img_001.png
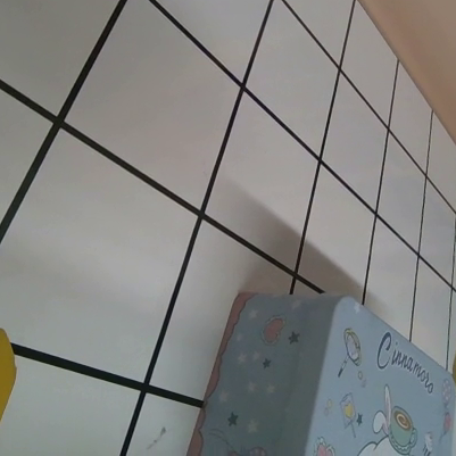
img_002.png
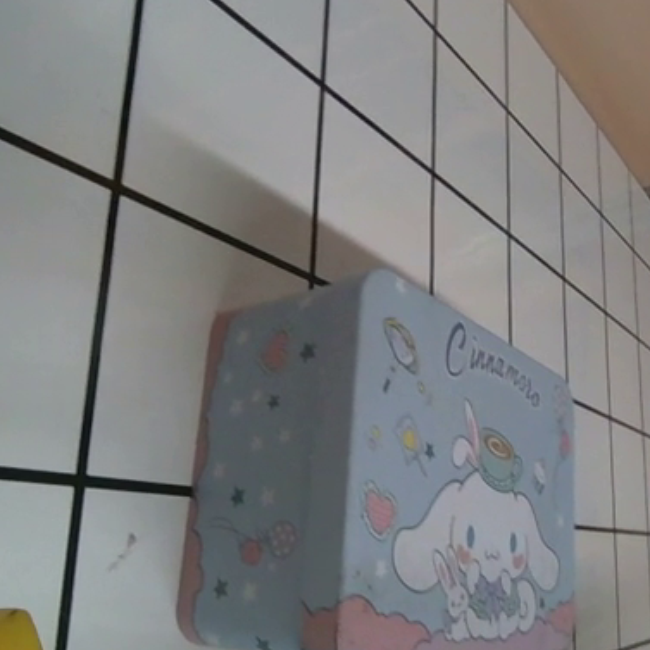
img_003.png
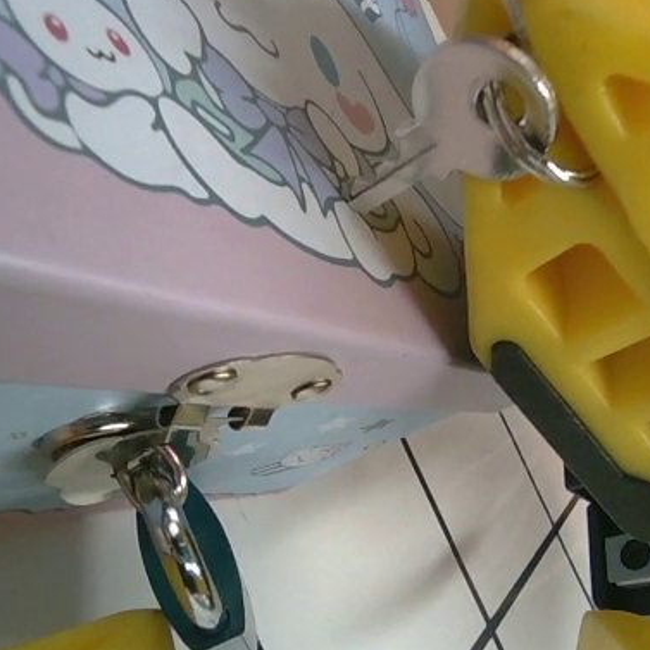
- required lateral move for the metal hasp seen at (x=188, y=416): left
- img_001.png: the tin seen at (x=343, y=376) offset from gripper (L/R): right: 5.7 centimetres
